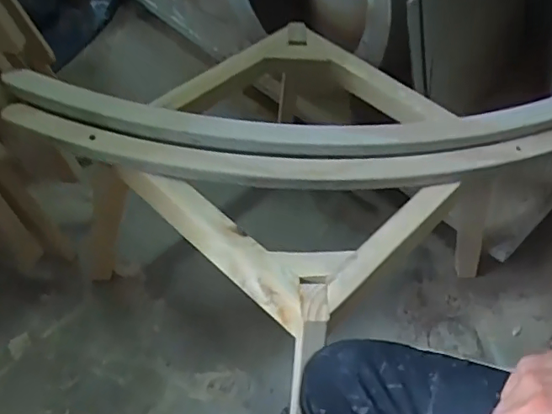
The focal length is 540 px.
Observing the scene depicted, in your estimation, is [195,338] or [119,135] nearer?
[119,135]

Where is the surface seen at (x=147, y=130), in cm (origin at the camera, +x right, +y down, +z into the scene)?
(-17.6, -10.5, 75.0)

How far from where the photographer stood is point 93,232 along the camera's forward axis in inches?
41.91

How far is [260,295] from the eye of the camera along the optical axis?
2.227 feet

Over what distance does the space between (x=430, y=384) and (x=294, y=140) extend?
0.382 meters

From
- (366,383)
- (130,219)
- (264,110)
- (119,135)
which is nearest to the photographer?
(366,383)

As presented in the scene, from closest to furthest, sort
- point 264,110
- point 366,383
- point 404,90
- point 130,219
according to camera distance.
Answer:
point 366,383
point 404,90
point 130,219
point 264,110

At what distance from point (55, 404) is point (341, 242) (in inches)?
25.10

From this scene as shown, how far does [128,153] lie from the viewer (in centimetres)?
74.8

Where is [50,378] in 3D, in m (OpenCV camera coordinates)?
(-0.384, 0.293, 0.938)

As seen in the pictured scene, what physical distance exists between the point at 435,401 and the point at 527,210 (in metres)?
0.817

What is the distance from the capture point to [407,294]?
1171mm

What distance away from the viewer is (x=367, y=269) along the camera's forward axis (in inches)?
27.21

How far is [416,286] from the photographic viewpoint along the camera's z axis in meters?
1.178

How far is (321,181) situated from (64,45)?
929 millimetres

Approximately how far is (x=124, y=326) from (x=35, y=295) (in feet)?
0.640

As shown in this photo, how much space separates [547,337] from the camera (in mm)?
1098

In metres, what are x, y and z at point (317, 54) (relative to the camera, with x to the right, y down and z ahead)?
(0.074, -0.269, 0.946)

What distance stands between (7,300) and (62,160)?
32.3cm

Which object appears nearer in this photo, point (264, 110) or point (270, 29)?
point (270, 29)

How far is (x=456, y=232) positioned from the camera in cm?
112.4

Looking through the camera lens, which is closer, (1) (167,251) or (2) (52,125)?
(2) (52,125)

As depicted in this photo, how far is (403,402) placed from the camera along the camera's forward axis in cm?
49.6
